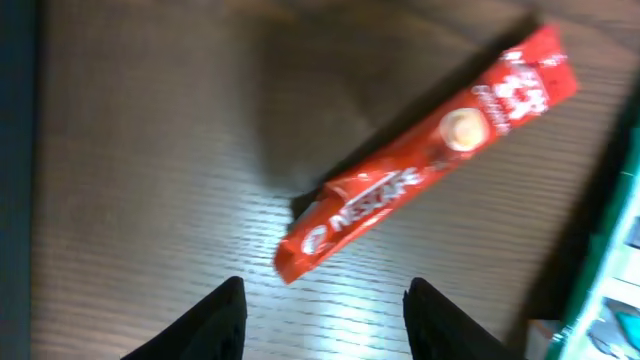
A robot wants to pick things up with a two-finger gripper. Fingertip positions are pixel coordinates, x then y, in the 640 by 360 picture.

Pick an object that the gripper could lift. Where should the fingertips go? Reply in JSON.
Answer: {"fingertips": [[378, 118], [433, 202]]}

